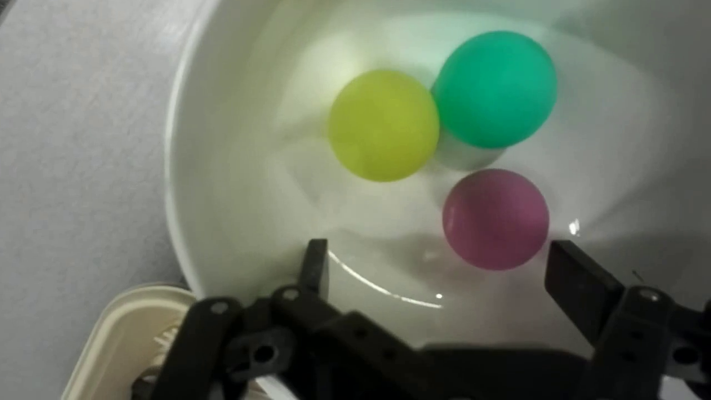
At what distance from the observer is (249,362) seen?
113mm

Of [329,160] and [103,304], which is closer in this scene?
[329,160]

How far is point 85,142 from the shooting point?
181 millimetres

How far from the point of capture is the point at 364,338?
9.0cm

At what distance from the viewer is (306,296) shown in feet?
0.378

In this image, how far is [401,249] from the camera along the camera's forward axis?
0.590 ft

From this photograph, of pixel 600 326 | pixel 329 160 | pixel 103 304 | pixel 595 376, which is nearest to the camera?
pixel 595 376

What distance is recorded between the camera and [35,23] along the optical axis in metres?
0.163

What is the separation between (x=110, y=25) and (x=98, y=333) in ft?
0.401

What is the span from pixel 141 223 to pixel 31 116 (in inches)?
2.50

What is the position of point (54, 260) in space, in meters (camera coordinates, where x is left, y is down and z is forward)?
(0.151, 0.030, 0.204)

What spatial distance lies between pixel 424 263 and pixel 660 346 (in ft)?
0.326

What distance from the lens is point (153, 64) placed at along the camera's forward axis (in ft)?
0.555

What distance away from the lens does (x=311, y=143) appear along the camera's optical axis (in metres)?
0.159

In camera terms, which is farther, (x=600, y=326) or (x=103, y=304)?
(x=103, y=304)

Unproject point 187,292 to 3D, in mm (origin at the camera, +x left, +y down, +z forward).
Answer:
(65, 35, 156)

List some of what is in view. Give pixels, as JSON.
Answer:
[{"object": "magenta ball", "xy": [496, 220]}]

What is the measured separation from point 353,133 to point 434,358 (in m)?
0.083
